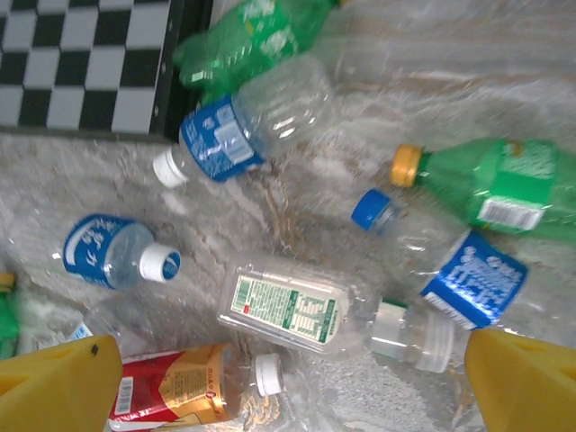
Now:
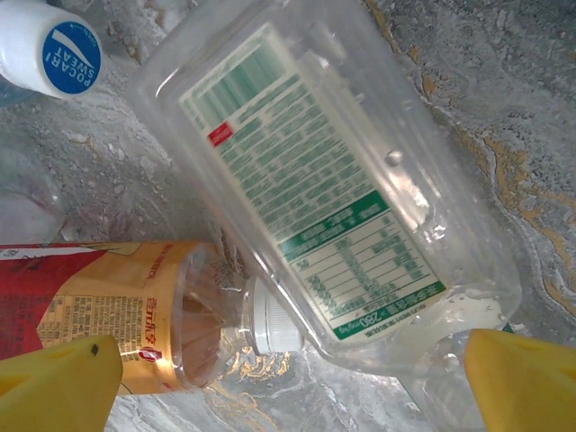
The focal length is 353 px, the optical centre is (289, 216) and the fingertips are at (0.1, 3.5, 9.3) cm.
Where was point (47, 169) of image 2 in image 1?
[145, 314]
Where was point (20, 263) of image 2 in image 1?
[146, 361]
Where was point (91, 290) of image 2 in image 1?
[182, 368]
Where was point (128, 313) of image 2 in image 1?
[200, 376]
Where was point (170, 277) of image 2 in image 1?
[217, 358]
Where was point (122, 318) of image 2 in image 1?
[197, 379]
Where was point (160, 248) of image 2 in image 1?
[210, 347]
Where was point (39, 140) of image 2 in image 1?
[139, 300]
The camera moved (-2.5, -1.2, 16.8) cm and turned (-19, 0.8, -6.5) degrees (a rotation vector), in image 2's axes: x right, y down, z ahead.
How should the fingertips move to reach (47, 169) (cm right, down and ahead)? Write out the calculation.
In image 1: (145, 314)
Lens distortion: small
Without the rotation = (145, 314) rotated by (19, -0.8, 6.5) degrees = (140, 178)
Shift in x = 140 - 47 = 93 px
Pixels from centre = 140 - 289 = -149 px
Depth = (focal length * move right - pixels from centre * move ahead) / shift = (353 * (-2.5) - (-149) * 16.8) / 93 = (-882.5 - (-2503.2)) / 93 = 1620.7 / 93 = 17.4 cm
Right of the camera ~ -12.1 cm
Down from the camera ~ -2.3 cm
From the fingertips = (right, down, depth) - fingertips = (-12.1, -2.3, 17.4) - (0.1, 3.5, 9.3) = (-12.2, -5.8, 8.1) cm
Is that point where the fingertips would close? no
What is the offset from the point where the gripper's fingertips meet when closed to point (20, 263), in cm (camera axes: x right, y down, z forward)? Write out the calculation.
In image 1: (146, 361)
Lens distortion: small
Without the rotation = (146, 361) rotated by (19, -0.8, 6.5) degrees = (142, 221)
Shift in x = 142 - 20 = 122 px
Pixels from centre = 142 - 289 = -147 px
Depth = (focal length * move right - pixels from centre * move ahead) / shift = (353 * (-2.5) - (-147) * 16.8) / 122 = (-882.5 - (-2469.6)) / 122 = 1587.1 / 122 = 13.0 cm
Right of the camera ~ -10.1 cm
Down from the camera ~ 1.8 cm
From the fingertips = (right, down, depth) - fingertips = (-10.1, 1.8, 13.0) - (0.1, 3.5, 9.3) = (-10.2, -1.7, 3.7) cm
Is that point where the fingertips would close? no
